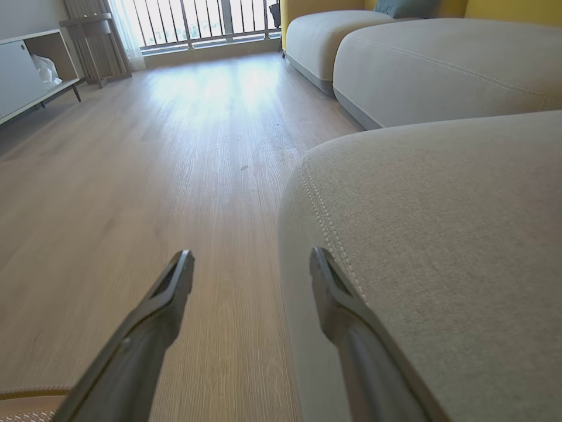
From the camera's point of view, is pixel <309, 21> or pixel <424, 197> farther away? Pixel <309, 21>.
Tell which is farther away: pixel <384, 112> or pixel <14, 382>. Pixel <384, 112>.
Depth reading at pixel <172, 225>? Approximately 80.3 centimetres.
